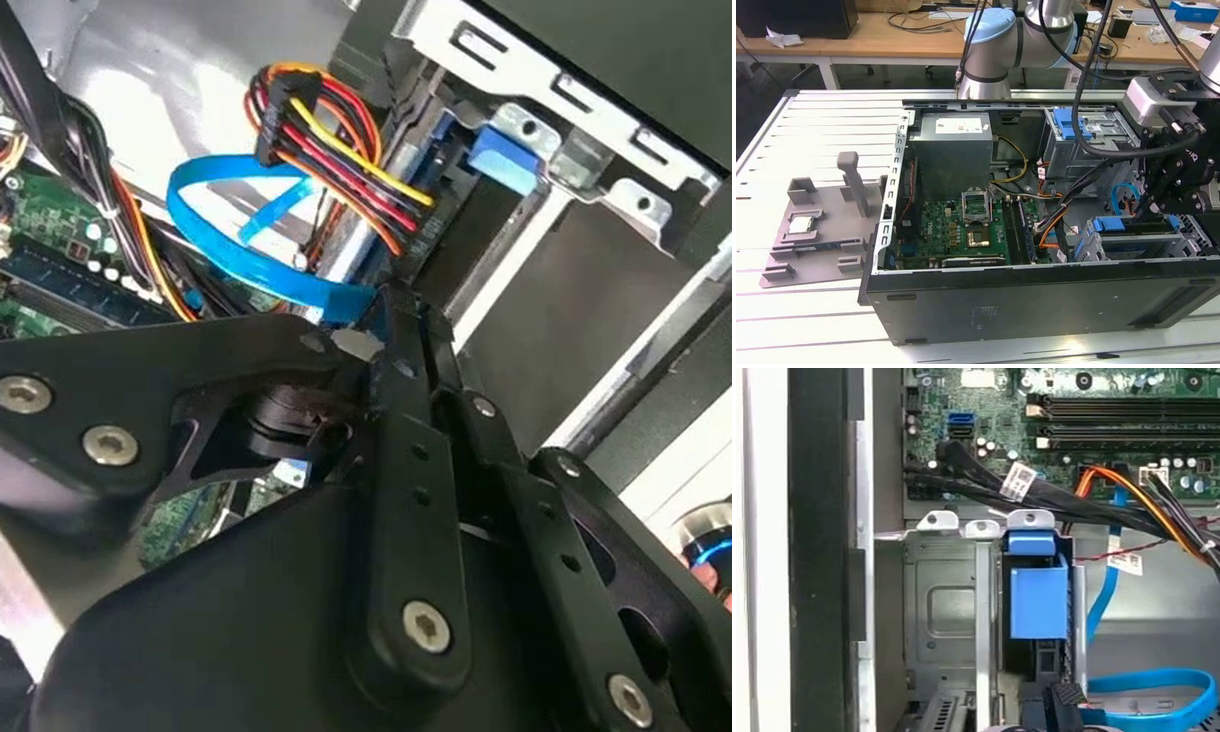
### Camera distance of pixel [984, 718]? Report lengths in cm.
17.9 cm

### Pixel [829, 395] from pixel [1199, 583], distance? Report lengths in cm.
27.5 cm

### Which of the two, pixel [858, 432] or pixel [772, 690], is further from the camera?
pixel [772, 690]

### Estimate depth: pixel [1199, 583]. Report lengths in cm.
32.2 cm

